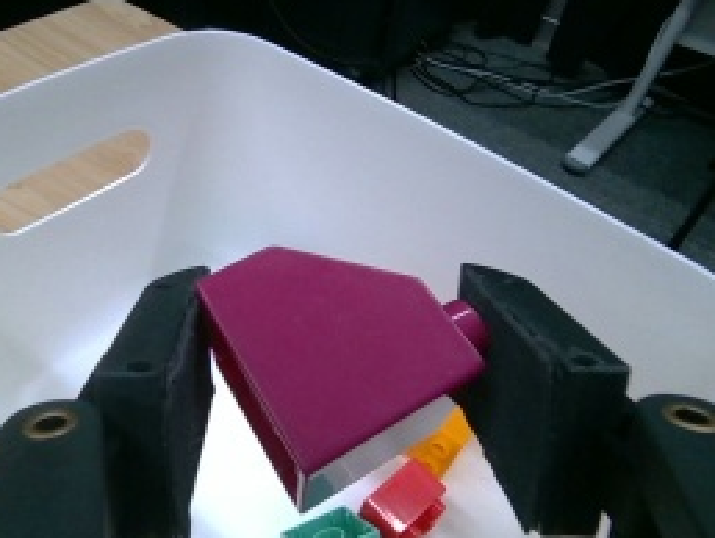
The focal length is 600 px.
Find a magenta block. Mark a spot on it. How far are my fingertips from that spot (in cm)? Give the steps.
Where the fingertips would meet: at (331, 315), depth ≈ 11.2 cm
Magenta block: at (336, 353), depth ≈ 8.5 cm
Ahead = object depth - fingertip depth = 8.5 - 11.2 = -2.7 cm
Right of the fingertips ≈ -0.1 cm
Down from the fingertips ≈ 0.3 cm
Straight-line distance = √(ahead² + right² + down²) = √((-2.7)² + (-0.1)² + 0.3²) = 2.7 cm
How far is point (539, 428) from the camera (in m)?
0.07
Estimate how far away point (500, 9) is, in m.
2.01
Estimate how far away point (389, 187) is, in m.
0.26
